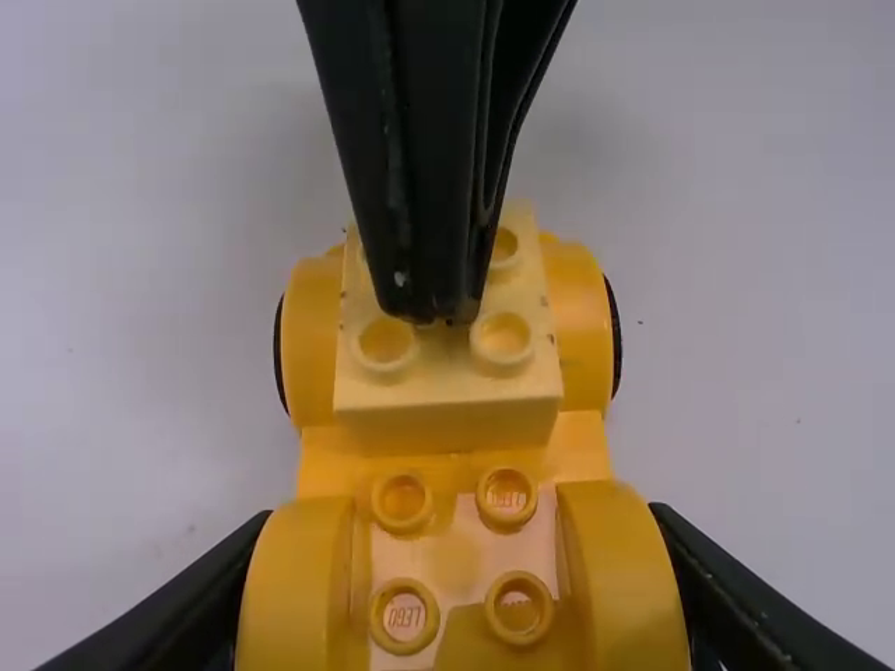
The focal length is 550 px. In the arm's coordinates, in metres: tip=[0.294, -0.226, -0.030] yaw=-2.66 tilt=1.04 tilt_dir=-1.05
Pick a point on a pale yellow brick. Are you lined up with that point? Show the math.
Pale yellow brick: pixel (448, 393)
Spot straight below the gripper: (462, 538)
Offset right in the picture: about 0.001 m
Offset up in the picture: about 0.012 m
Picture right, in the arm's axes = (cos(yaw), sin(yaw)) = (cos(-2.66), sin(-2.66)) = (-0.886, -0.463)
Picture up, in the arm's axes = (-sin(yaw), cos(yaw)) = (0.463, -0.886)
Move = offset right * picture right + offset up * picture up = 0.001 * (-0.886, -0.463) + 0.012 * (0.463, -0.886) = (0.005, -0.011) m
Goal = tip + move = (0.294, -0.226) + (0.005, -0.011) = (0.299, -0.237) m
Length of the move = sqrt(0.005^2 + (-0.011)^2) = 0.012 m
Lined up (within 0.02 m)? 0.012 < 0.02, so yes
